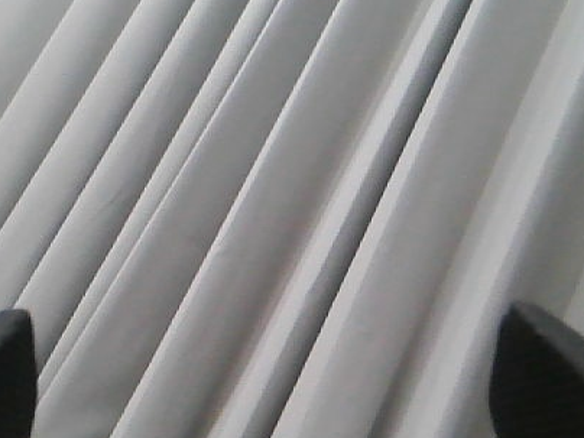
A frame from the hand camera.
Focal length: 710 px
the spot at pixel 83,412 depth:
84.3 cm
the spot at pixel 338,129 distance to camera:
81.7 cm
depth offset the spot at pixel 74,275 relative to the spot at pixel 360,187:
15.2 cm
distance camera to the spot at pixel 315,153:
81.6 cm
distance from camera to the spot at pixel 229,97:
85.5 cm
the spot at pixel 482,195 depth:
73.9 cm
the spot at pixel 229,97 to the spot at pixel 74,275 dist:
30.2 cm
